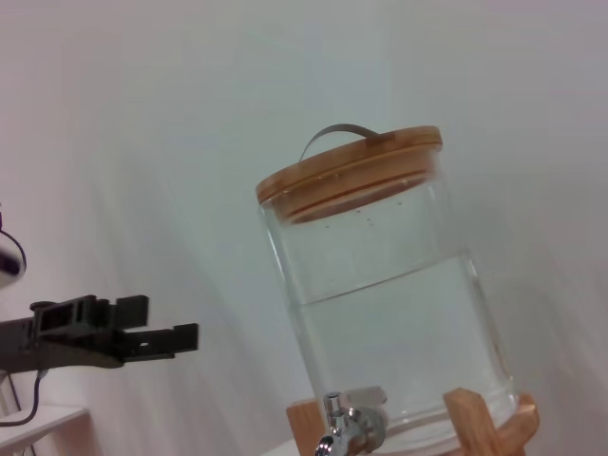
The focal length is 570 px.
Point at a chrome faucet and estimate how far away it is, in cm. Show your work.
Location: (357, 429)
Edges: (327, 421), (385, 421)
Size in the image = 385 - 327 = 58 px
Actual size ≈ 4.0 cm
Depth = focal length * actual size / size in the image = 570 * 4.0 / 58 = 39.3 cm
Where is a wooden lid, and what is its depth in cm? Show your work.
Location: (359, 173)
Edges: (273, 202), (440, 146)
Size in the image = sqrt((440 - 273)^2 + (202 - 146)^2) = 176 px
Actual size ≈ 12.6 cm
Depth = focal length * actual size / size in the image = 570 * 12.6 / 176 = 40.8 cm
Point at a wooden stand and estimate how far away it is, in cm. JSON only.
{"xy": [480, 439], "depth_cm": 36.0}
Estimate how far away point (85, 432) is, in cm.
133.6
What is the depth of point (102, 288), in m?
1.117
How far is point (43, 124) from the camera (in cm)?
111.3
